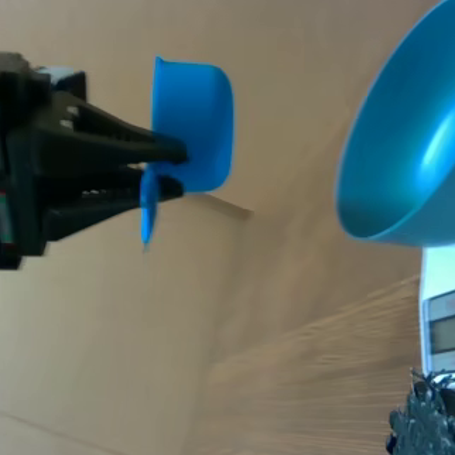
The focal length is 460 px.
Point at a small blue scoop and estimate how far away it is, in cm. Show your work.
Position in the image: (191, 86)
Opposite edges: (185, 191), (198, 63)
Size in the image = √((198 - 185)² + (191 - 63)²) = 129 px
Actual size ≈ 7.6 cm
Distance = focal length × actual size / size in the image = 460 × 7.6 / 129 = 27.1 cm
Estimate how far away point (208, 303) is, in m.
1.06
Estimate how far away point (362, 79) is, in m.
0.68
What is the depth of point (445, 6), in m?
0.29
